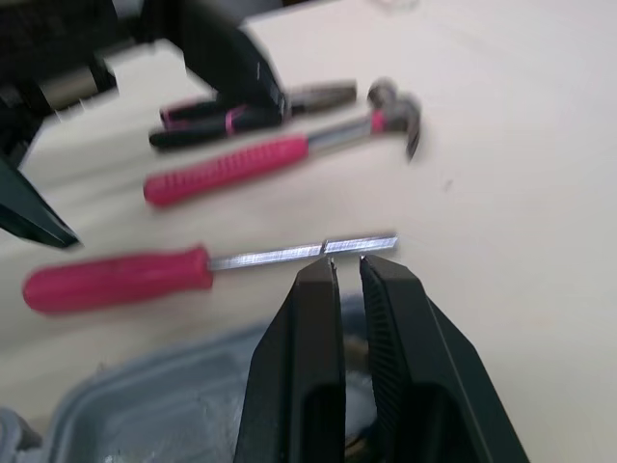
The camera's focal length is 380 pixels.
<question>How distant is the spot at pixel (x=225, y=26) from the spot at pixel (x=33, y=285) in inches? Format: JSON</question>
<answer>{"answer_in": 5.8}</answer>
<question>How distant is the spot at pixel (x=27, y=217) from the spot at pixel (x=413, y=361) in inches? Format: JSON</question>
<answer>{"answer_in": 4.1}</answer>
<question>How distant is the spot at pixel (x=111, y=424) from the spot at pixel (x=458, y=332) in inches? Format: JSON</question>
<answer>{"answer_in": 5.1}</answer>
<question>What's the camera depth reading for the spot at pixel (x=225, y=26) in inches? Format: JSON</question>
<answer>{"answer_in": 5.1}</answer>
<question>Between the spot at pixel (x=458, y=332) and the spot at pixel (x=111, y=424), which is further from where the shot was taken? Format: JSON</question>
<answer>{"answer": "spot at pixel (x=111, y=424)"}</answer>
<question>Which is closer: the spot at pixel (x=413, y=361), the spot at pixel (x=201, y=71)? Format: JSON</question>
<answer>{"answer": "spot at pixel (x=413, y=361)"}</answer>
